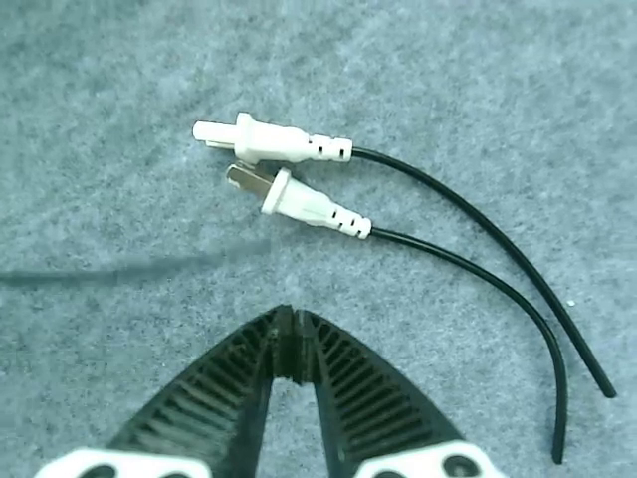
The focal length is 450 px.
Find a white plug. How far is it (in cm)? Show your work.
Location: (255, 139)
Edge pixels: (194, 124), (334, 161)
Size in the image = sqrt((334 - 194)^2 + (161 - 124)^2) = 145 px
Physical size ≈ 4.8 cm
Depth = focal length * physical size / size in the image = 450 * 4.8 / 145 = 14.9 cm
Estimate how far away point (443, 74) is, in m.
0.153
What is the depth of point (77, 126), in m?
0.170
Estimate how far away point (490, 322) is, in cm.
16.3
